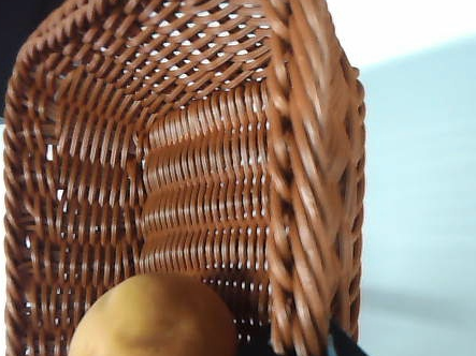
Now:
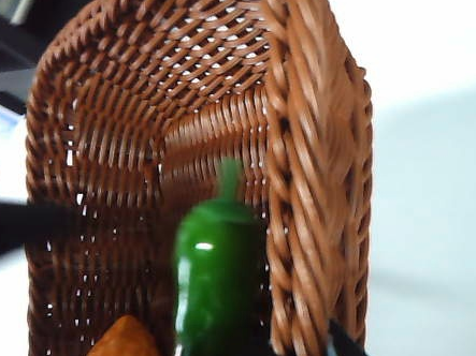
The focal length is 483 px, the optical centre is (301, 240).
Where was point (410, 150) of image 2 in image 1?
hidden
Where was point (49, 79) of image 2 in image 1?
moved
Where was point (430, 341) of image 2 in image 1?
hidden
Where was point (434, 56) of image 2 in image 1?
hidden
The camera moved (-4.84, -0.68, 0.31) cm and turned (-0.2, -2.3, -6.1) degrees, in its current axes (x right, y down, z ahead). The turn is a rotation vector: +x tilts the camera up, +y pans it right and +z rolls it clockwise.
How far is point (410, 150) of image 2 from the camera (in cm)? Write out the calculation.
Match in image 1: hidden, so can't triangulate
Depth by eye ~ 35.1 cm
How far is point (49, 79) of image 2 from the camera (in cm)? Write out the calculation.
Match in image 1: it moved, so can't triangulate
Depth by eye ~ 23.4 cm
